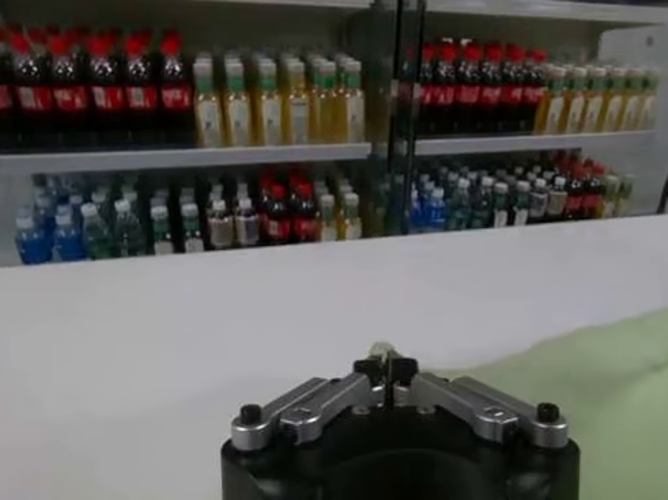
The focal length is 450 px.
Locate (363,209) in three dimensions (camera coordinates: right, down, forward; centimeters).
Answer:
(8.9, -11.6, 130.8)

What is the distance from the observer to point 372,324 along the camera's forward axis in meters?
0.367

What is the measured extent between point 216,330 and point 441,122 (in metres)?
1.068

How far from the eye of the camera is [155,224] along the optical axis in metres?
1.145

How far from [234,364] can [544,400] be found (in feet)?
0.710

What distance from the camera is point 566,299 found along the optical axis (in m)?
0.404

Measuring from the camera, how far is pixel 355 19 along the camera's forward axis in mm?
1210

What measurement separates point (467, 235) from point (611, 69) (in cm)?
118.1

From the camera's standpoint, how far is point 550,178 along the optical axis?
1.444m

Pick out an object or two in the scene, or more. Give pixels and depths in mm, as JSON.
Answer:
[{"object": "shirt", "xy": [656, 387], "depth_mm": 306}]

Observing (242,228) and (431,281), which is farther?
(242,228)

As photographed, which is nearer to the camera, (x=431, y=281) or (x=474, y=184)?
(x=431, y=281)

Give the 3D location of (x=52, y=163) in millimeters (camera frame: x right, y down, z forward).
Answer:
(-621, -190, 1021)

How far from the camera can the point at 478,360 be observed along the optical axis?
32.9 centimetres

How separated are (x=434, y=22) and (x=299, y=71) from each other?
56.1 centimetres

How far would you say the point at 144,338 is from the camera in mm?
345

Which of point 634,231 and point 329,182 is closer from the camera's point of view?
point 634,231

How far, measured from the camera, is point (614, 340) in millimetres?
353
